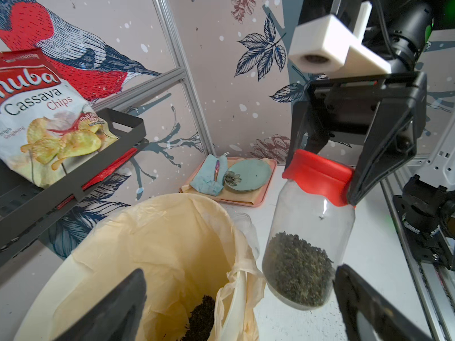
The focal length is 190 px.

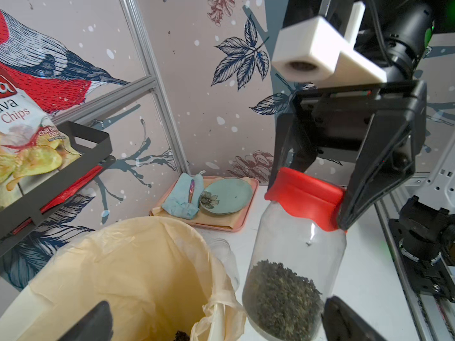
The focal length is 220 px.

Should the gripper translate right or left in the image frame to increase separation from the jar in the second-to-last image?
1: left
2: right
1
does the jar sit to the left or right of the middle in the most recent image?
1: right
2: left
1
